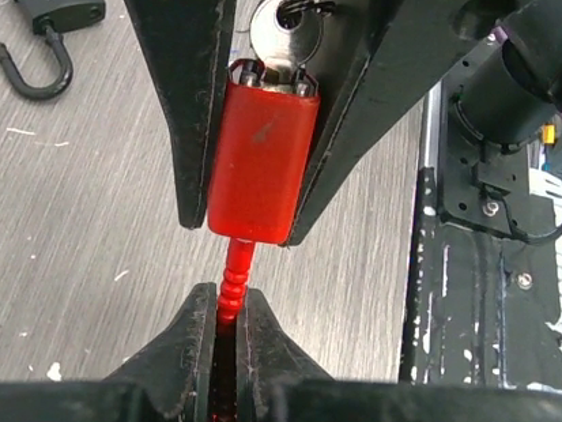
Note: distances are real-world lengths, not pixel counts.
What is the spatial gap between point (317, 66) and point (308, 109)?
18mm

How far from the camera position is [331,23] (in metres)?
0.11

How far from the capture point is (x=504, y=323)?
0.36 metres

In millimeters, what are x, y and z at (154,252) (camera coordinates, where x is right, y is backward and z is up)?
(-76, -313, -25)

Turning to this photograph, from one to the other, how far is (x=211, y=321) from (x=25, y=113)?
0.912ft

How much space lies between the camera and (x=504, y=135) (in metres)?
0.41

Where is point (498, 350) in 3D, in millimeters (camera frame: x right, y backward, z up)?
(140, -353, -90)

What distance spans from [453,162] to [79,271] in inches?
10.89

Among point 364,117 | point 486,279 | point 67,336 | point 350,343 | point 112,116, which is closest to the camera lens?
point 364,117

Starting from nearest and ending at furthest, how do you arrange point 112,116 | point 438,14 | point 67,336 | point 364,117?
1. point 438,14
2. point 364,117
3. point 67,336
4. point 112,116

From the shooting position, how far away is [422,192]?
397 millimetres

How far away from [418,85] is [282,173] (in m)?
0.03

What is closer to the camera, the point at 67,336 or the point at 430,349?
the point at 67,336

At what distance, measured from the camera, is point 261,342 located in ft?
0.33

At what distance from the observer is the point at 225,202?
0.334 ft

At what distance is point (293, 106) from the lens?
96mm

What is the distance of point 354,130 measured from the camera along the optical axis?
0.332ft

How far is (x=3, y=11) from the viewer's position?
360mm

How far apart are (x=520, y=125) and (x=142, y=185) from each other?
0.888 ft

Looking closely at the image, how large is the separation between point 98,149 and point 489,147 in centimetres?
28.6

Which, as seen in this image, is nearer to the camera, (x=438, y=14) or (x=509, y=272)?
(x=438, y=14)

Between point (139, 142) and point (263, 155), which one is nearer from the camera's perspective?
point (263, 155)

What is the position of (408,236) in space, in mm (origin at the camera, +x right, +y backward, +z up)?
(87, -376, -18)
